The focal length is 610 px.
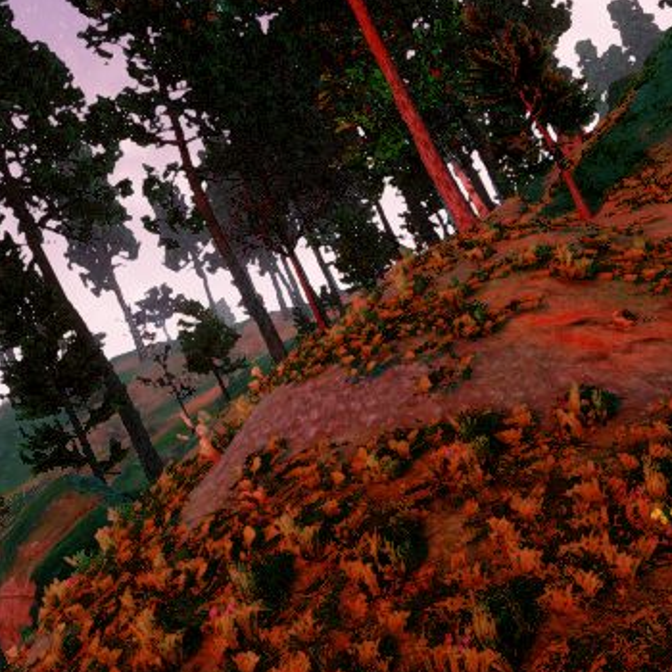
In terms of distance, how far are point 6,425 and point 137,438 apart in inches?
2178

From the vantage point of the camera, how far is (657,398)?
5.54 metres

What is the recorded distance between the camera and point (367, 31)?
1766 centimetres

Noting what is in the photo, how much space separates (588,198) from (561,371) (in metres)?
11.8

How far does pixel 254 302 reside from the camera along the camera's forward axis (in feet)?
105

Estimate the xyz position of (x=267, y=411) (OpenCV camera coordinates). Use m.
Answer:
(-0.91, 0.99, 9.11)

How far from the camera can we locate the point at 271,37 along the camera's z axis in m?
42.5

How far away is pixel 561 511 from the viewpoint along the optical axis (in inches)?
190

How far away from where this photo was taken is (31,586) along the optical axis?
18.1m

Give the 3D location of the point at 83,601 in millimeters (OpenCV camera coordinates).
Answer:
(-3215, 3346, 9105)

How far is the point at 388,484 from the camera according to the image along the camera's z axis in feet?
20.3

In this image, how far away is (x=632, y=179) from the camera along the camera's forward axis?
15.5 metres

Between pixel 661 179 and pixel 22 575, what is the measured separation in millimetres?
20086

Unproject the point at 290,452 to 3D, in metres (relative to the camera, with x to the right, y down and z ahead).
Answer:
(-0.50, 1.35, 7.97)

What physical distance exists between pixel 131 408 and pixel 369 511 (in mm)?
33602

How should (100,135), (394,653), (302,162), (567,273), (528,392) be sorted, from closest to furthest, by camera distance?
(394,653), (528,392), (567,273), (100,135), (302,162)

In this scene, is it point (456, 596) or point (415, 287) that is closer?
point (456, 596)

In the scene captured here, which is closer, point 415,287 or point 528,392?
point 528,392

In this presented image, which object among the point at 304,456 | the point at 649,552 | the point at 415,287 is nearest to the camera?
the point at 649,552

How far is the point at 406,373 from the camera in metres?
7.68

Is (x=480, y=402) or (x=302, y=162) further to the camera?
(x=302, y=162)

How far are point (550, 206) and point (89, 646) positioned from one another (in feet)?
50.8

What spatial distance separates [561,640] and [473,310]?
5.10 metres
